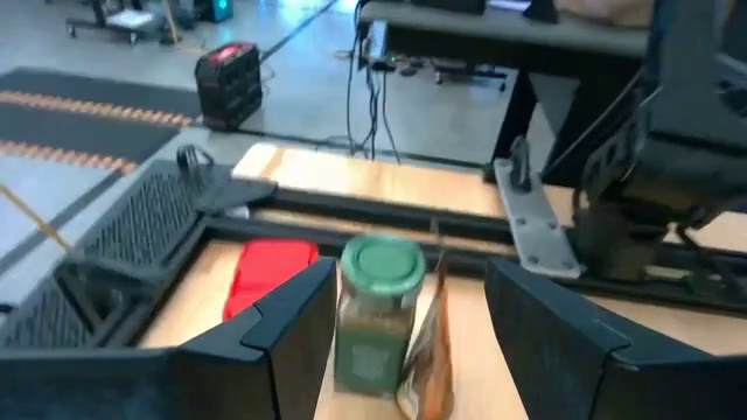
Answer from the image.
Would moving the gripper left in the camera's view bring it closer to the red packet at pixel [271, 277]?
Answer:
yes
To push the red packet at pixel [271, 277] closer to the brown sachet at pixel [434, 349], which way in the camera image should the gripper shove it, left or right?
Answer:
right
